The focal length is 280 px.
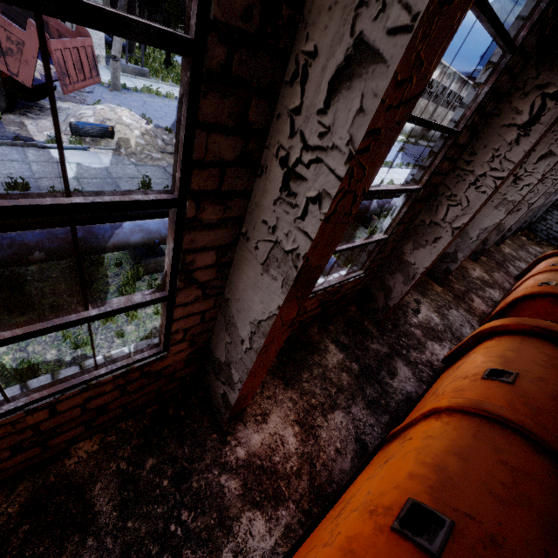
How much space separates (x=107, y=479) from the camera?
348 cm

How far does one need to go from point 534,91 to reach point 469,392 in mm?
4666

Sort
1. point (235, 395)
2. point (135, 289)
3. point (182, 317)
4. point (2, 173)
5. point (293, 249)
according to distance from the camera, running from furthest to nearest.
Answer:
point (2, 173)
point (135, 289)
point (235, 395)
point (182, 317)
point (293, 249)

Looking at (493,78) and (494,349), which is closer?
(493,78)

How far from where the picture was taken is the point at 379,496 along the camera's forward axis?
9.80 feet

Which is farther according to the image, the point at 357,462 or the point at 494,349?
the point at 494,349

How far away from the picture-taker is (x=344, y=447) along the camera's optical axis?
4.87m

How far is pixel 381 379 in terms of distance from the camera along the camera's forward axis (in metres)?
6.09

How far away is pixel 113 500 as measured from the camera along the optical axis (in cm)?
337

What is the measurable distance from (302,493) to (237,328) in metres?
2.89

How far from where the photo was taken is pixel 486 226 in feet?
28.4

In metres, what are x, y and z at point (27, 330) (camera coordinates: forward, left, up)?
(2.11, 1.90, -0.39)

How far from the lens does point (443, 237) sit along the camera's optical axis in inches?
221

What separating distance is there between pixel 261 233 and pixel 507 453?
11.9ft

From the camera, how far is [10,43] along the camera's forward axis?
329 inches

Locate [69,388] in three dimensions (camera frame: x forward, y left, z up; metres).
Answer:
(2.81, 2.11, -1.10)

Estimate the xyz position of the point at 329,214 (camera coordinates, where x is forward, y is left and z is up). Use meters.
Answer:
(2.00, -0.36, 0.47)

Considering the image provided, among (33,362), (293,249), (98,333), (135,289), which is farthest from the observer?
(135,289)

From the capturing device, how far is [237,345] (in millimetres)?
3377

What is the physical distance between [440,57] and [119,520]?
17.1ft

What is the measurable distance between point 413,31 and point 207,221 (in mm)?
1803

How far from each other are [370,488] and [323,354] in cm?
284
